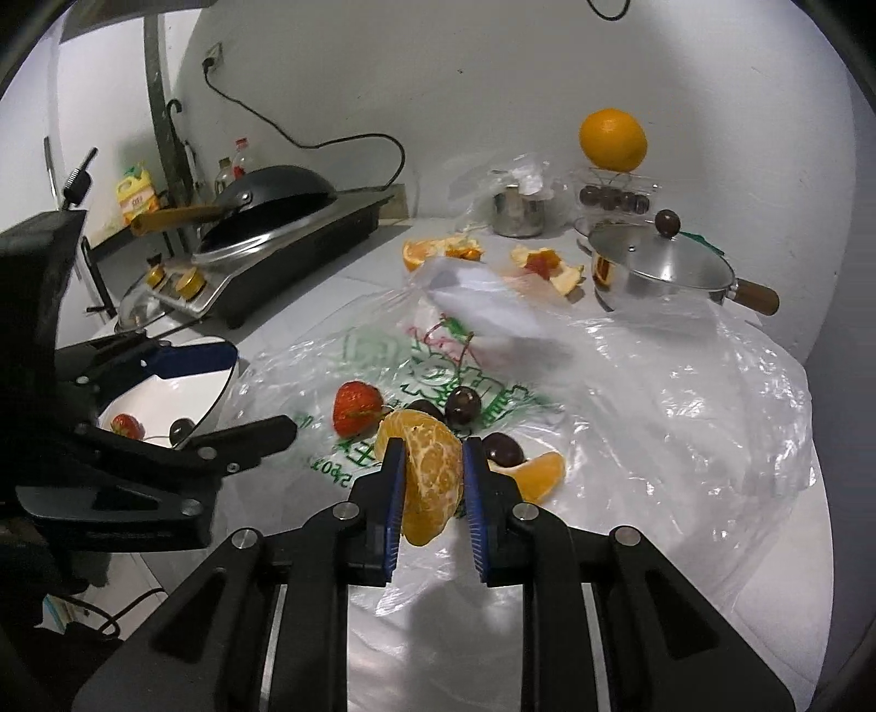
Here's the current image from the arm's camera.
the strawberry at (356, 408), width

3.7 cm

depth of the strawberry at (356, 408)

22.0 cm

